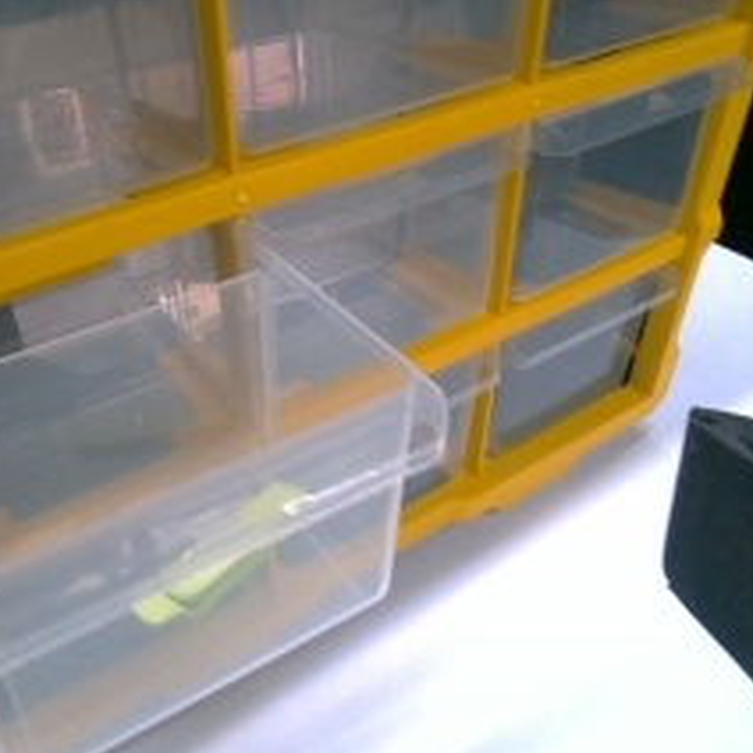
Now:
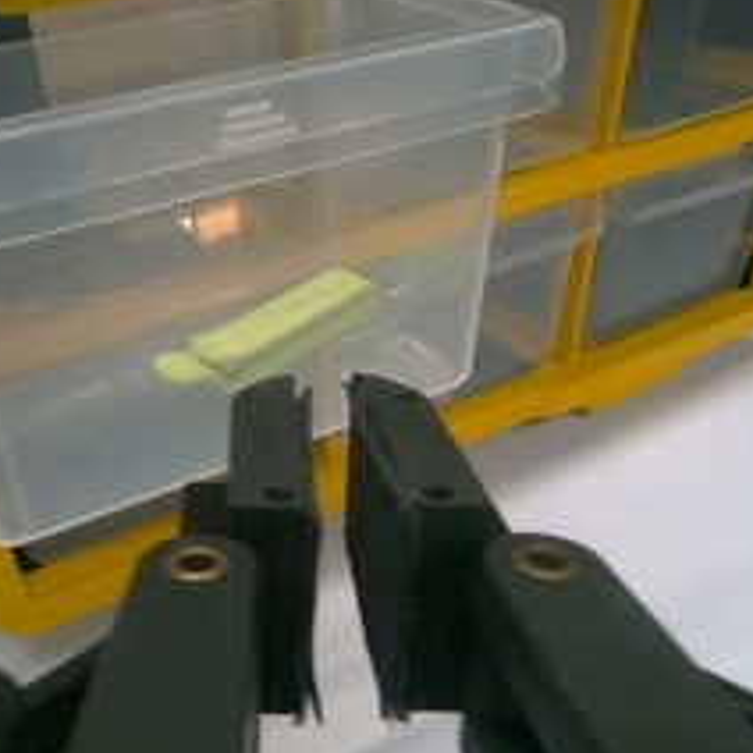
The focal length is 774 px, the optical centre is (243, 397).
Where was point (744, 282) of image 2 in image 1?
[626, 379]
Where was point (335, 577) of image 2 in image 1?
[284, 690]
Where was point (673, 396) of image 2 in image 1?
[569, 487]
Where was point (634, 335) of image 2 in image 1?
[534, 438]
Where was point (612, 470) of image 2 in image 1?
[518, 567]
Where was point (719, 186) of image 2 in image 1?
[598, 323]
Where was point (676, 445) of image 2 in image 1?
[572, 538]
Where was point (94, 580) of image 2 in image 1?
hidden
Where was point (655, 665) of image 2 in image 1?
on the gripper
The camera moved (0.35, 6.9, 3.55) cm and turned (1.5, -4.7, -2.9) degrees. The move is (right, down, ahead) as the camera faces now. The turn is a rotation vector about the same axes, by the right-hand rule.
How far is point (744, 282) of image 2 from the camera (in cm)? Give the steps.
Same point in image 1: (626, 379)
Lens distortion: small
With the camera's turn undone = (626, 379) rotated by (-1.5, 4.7, 2.9) degrees = (709, 421)
Parallax in y = 421 - 282 = 139 px
Pixels from centre = 421 - 397 = 24 px
Depth = (focal length * move down - pixels from centre * move ahead) / parallax = (774 * 6.9 - 24 * 3.55) / 139 = (5340.6 - 85.2) / 139 = 5255.4 / 139 = 37.8 cm
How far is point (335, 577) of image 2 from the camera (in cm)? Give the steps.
Same point in image 1: (284, 690)
Lens distortion: small
With the camera's turn undone = (284, 690) rotated by (-1.5, 4.7, 2.9) degrees = (333, 719)
Parallax in y = 719 - 577 = 142 px
Pixels from centre = 719 - 397 = 322 px
Depth = (focal length * move down - pixels from centre * move ahead) / parallax = (774 * 6.9 - 322 * 3.55) / 142 = (5340.6 - 1143.1) / 142 = 4197.5 / 142 = 29.6 cm
